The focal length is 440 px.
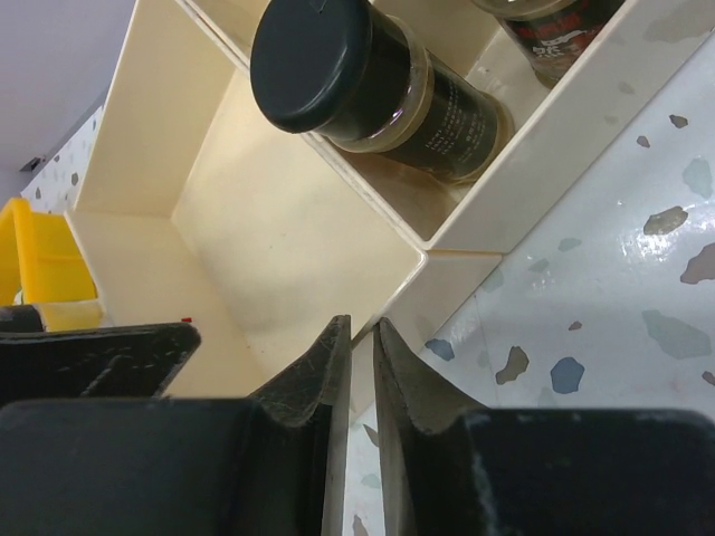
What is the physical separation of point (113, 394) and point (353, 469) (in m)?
0.133

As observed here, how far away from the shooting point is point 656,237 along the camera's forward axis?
0.158m

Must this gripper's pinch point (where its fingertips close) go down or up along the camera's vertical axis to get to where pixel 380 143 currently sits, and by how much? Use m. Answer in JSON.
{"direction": "up", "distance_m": 0.057}

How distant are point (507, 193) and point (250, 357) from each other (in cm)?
20.7

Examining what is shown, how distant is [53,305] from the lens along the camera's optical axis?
0.317 meters

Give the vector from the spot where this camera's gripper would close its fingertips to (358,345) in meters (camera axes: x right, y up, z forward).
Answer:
(-0.001, -0.007, 0.003)

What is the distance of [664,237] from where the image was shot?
0.156 m

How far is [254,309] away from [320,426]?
0.755 feet

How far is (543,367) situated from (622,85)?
0.109 metres

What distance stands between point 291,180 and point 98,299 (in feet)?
0.443

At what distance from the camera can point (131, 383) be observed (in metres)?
0.179

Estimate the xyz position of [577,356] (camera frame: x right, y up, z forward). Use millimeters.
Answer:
(84, -33, 174)

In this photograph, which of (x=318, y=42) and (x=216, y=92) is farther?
(x=216, y=92)

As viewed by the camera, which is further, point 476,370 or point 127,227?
point 127,227

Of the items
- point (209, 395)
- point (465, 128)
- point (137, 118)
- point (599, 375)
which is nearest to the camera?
point (465, 128)

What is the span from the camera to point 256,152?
284 millimetres

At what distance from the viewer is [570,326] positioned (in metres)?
0.176

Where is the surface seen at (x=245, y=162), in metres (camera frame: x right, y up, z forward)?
(-0.080, 0.074, 0.291)

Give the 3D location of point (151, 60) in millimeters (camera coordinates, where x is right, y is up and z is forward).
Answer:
(-126, 125, 254)

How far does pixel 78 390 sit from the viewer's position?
6.42 inches

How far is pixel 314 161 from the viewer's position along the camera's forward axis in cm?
25.4

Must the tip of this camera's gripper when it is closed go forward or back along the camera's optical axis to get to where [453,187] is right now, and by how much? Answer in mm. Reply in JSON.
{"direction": "forward", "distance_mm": 40}

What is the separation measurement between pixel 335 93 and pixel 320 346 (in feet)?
0.207

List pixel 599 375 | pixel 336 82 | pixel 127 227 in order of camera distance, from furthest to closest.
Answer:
pixel 127 227
pixel 599 375
pixel 336 82

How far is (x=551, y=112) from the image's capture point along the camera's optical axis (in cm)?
11.7

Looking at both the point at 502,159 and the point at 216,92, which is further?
the point at 216,92

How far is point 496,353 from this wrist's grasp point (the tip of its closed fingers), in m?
0.076
